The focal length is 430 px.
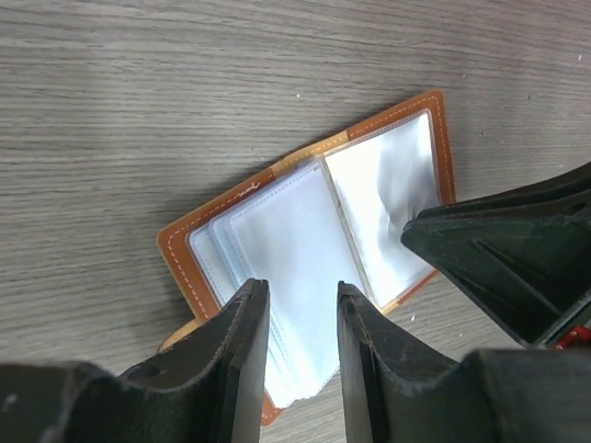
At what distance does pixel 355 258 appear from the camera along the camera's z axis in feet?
0.689

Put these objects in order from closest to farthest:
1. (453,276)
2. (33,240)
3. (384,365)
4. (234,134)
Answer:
(384,365), (33,240), (234,134), (453,276)

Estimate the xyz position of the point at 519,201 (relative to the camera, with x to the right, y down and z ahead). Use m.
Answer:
(0.104, -0.009, 0.196)

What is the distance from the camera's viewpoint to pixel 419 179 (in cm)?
22.6

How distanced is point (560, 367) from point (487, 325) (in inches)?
11.31

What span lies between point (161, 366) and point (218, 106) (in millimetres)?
125

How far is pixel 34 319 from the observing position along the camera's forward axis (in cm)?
15.9

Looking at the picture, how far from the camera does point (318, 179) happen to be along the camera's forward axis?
19.2 centimetres

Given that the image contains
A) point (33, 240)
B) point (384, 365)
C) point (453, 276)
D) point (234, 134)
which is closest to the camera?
point (384, 365)

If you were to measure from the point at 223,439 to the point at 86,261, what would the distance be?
118 millimetres

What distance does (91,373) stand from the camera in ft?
0.116

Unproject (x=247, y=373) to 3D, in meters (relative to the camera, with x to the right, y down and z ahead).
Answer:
(-0.011, 0.034, 0.094)

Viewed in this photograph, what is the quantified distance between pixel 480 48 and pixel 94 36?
0.650 ft

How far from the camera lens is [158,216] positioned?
174 mm

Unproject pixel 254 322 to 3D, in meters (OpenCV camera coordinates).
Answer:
(-0.010, 0.025, 0.107)

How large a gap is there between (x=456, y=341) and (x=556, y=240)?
128mm

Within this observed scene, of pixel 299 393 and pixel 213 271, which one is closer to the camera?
pixel 213 271

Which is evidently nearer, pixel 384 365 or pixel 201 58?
pixel 384 365

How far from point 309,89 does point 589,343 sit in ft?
0.527

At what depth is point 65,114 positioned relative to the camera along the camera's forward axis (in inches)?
6.06

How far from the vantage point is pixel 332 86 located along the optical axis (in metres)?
0.202

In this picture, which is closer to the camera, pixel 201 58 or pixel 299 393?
pixel 201 58

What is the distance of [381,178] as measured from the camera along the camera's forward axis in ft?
0.703
